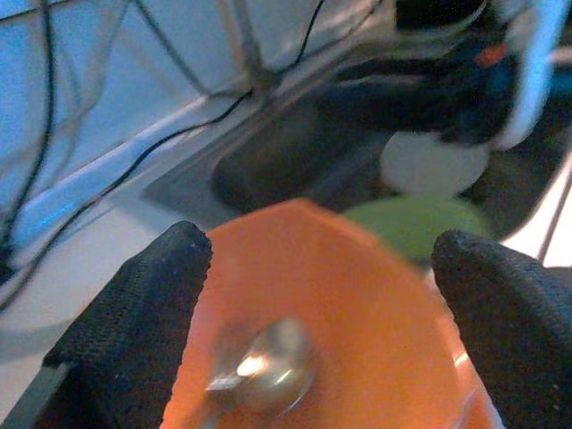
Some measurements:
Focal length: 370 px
Q1. How far is point [207, 154] from where the picture was taken in m?
A1. Point [207, 154] sits about 0.479 m away.

Q2. which is nearer, point [12, 266] or point [357, 155]
A2. Point [12, 266] is nearer.

Q3. From the camera, how far is point [77, 71] in m?
A3. Roughly 0.391 m.

Q4. Figure out whether point [163, 290] or point [23, 312] is nearer the camera.
A4. Point [163, 290] is closer.

Q5. Find the depth of point [4, 199]. Report lengths in m.
A5. Approximately 0.371 m.

Q6. how far away is point [357, 155] from point [23, 312]
Report lengths in m.
A6. Just about 0.538 m.

Q7. Give an estimate of the distance between point [77, 71] and point [163, 290]. Report lengths in m.
A7. Straight line: 0.413 m.

